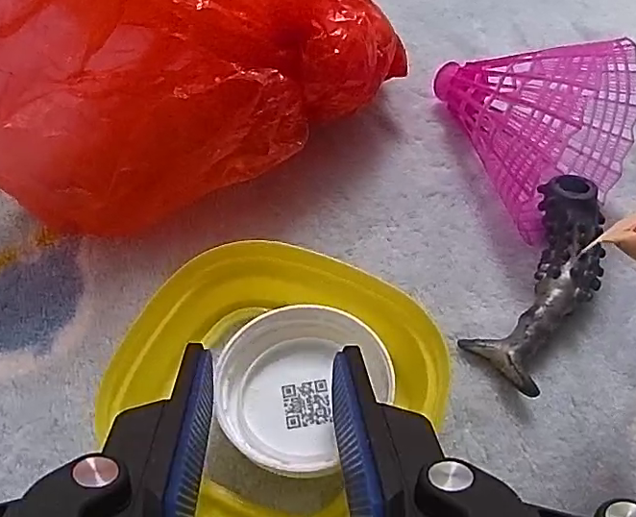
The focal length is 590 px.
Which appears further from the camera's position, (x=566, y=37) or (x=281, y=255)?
(x=566, y=37)

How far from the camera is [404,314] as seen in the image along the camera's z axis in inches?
5.54

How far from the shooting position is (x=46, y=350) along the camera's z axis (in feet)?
0.476

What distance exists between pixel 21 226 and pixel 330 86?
0.343 ft

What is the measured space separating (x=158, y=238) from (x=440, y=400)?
0.092 m

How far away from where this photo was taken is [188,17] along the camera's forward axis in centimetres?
14.6

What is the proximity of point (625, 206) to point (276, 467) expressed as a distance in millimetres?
151

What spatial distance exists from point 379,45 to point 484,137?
5.0 cm

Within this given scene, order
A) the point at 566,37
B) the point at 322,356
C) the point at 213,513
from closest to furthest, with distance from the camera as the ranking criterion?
the point at 213,513 < the point at 322,356 < the point at 566,37

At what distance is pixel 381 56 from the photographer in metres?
0.181

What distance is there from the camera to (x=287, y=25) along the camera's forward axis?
0.160 m

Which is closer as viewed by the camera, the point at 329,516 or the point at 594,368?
the point at 329,516

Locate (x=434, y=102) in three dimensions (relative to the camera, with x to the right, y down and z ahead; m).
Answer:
(0.044, -0.058, 0.213)

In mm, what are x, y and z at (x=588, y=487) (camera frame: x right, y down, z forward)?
(70, 60, 133)

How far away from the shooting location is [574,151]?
192 mm

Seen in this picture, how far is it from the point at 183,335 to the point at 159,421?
43mm

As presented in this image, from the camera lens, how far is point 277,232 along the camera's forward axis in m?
0.174

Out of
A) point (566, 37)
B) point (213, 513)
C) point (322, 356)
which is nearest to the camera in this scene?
point (213, 513)

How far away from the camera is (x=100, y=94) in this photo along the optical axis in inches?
5.59

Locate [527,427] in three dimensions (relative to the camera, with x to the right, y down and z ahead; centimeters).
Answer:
(5.5, 4.4, 14.3)

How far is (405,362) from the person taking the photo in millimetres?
137

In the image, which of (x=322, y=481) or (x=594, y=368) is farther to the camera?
(x=594, y=368)

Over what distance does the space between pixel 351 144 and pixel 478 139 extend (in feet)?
0.150
